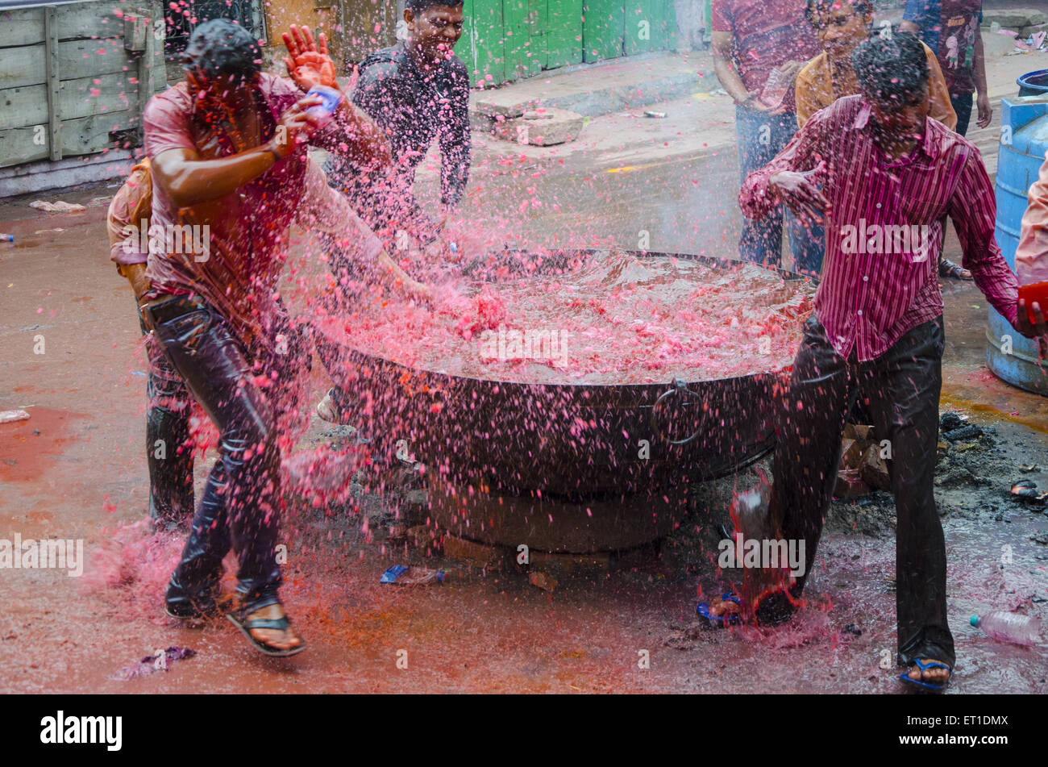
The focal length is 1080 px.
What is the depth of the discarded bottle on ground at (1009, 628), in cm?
353.7
